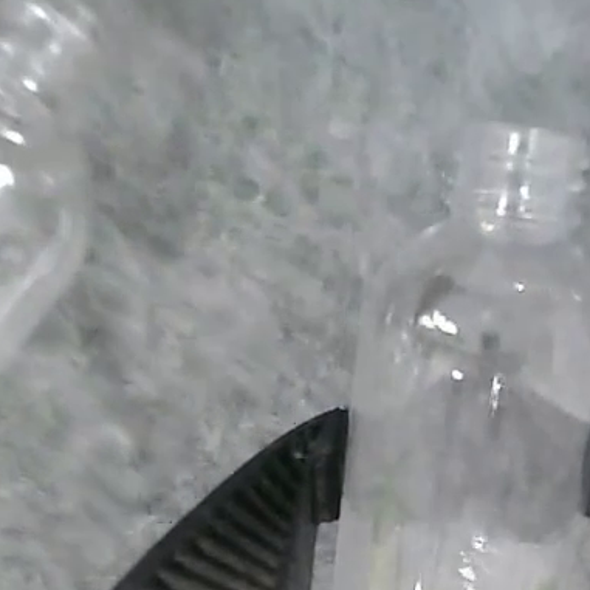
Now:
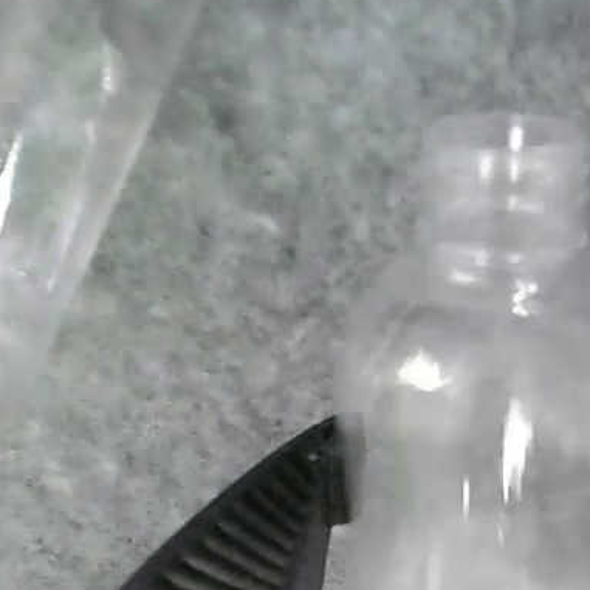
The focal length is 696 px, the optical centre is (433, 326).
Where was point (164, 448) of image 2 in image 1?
out of view
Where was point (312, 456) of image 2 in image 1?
on the gripper
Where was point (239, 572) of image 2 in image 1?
on the gripper
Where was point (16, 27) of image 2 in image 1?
out of view
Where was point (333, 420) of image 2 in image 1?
on the gripper
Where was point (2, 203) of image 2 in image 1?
out of view
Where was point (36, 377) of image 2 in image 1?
out of view
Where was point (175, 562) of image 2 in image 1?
on the gripper
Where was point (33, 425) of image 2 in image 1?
out of view
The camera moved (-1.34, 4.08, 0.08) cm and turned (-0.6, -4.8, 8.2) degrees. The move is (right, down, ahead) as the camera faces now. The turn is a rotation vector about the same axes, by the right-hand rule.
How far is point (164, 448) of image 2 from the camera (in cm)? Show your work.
In image 1: out of view, so can't triangulate
Estimated depth ~ 15.0 cm
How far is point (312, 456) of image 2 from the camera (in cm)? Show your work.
In image 1: it moves with the camera, so can't triangulate
Estimated depth ~ 12.0 cm
